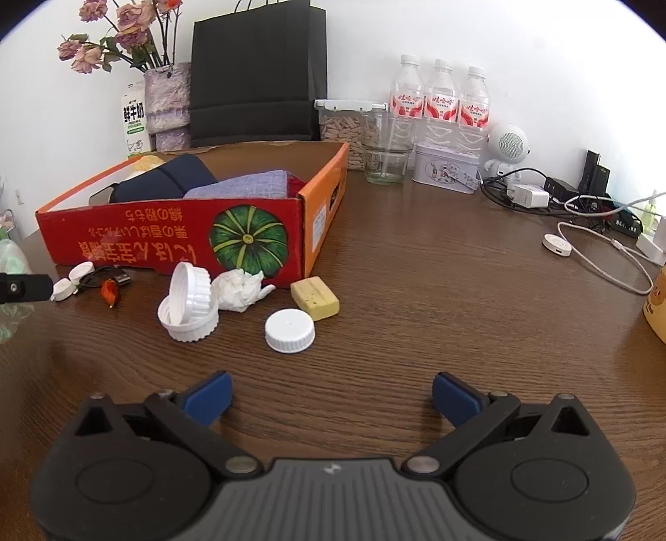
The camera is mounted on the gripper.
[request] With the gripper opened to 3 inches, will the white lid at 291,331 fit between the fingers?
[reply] yes
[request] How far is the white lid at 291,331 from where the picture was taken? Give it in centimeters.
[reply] 17.9 centimeters
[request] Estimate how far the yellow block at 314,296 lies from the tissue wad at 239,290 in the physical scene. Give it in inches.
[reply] 2.0 inches
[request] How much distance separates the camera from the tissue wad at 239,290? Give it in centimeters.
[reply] 19.9 centimeters
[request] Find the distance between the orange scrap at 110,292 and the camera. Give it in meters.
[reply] 0.202 meters
